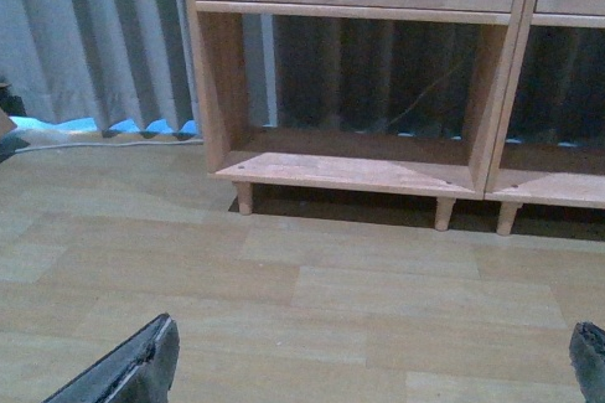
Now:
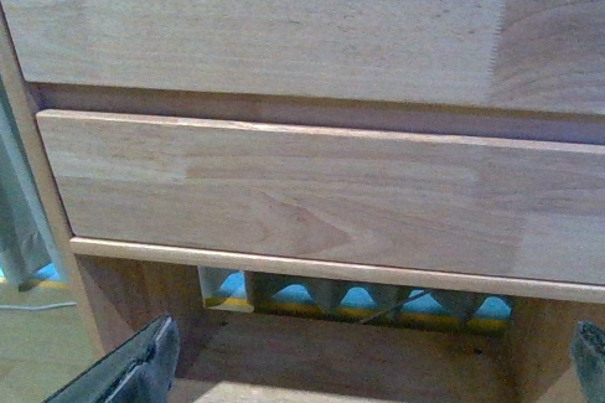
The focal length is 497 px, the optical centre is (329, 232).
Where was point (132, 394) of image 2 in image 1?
on the gripper
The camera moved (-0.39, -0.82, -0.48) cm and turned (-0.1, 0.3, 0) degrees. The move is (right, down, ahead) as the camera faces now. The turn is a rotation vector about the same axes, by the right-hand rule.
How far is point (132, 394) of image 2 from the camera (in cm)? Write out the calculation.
Same point in image 1: it moves with the camera, so can't triangulate
Depth ≈ 8.1 cm
